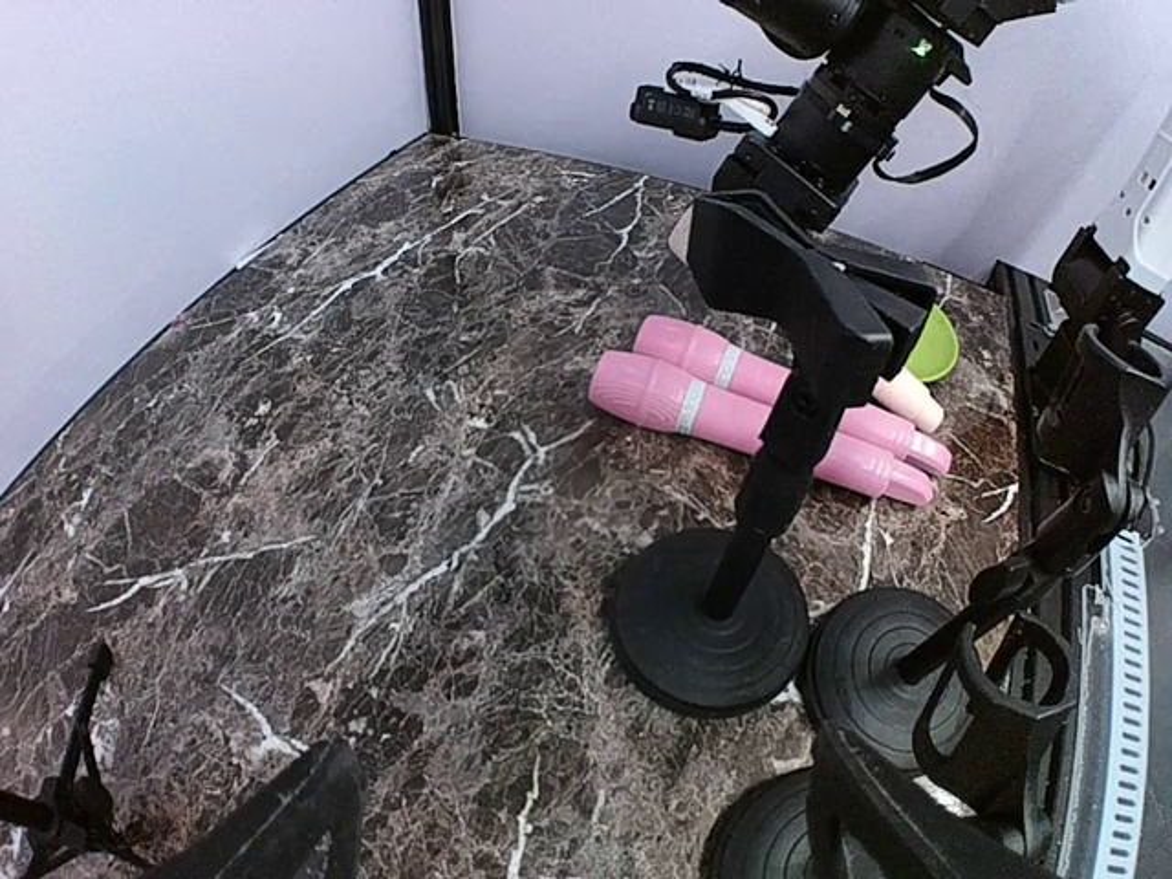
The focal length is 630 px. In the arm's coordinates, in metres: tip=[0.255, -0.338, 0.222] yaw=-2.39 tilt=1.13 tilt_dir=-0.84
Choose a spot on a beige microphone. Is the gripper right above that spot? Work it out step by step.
Beige microphone: at (901, 403)
Where the gripper would land: (573, 850)
Offset right in the image ≈ 0.231 m
Offset up in the image ≈ 0.258 m
Image right, in the arm's axes = (cos(yaw), sin(yaw)) = (cos(-2.39), sin(-2.39)) = (-0.731, -0.683)
Image up, in the arm's axes = (-sin(yaw), cos(yaw)) = (0.683, -0.731)
Move = offset right × image right + offset up × image up = 0.231 × (-0.731, -0.683) + 0.258 × (0.683, -0.731) = (0.007, -0.346) m
Goal = tip + move = (0.255, -0.338) + (0.007, -0.346) = (0.262, -0.684) m
Length of the move = √(0.007² + (-0.346)²) = 0.346 m
Lined up (within 0.02 m)? 0.346 ≥ 0.02, so no
